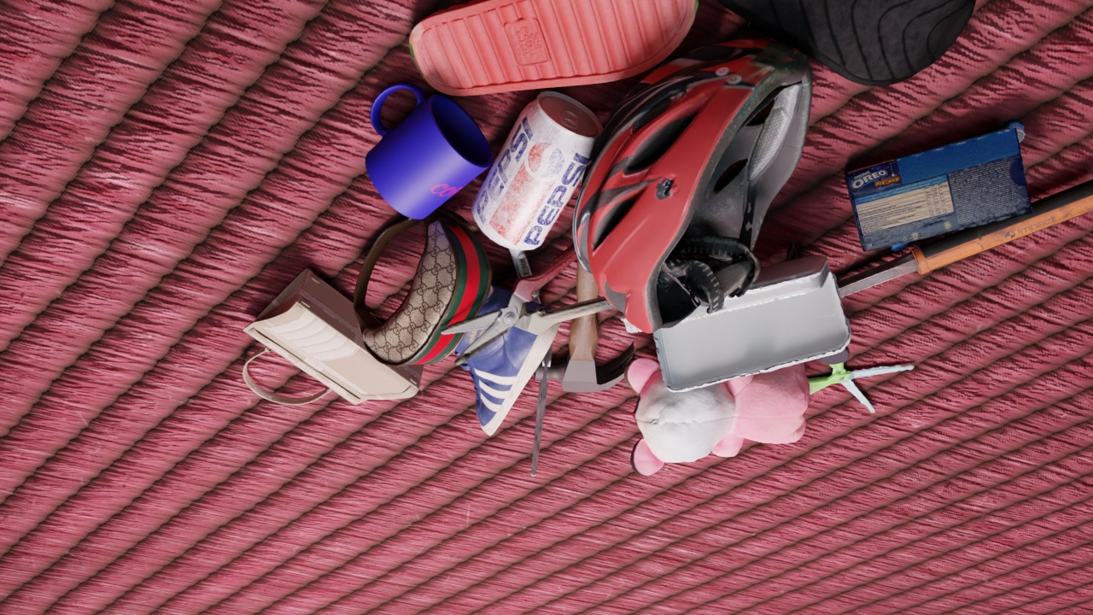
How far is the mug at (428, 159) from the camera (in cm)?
71.2
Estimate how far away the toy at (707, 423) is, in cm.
90.7
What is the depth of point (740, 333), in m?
0.755
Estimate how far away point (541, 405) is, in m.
0.815
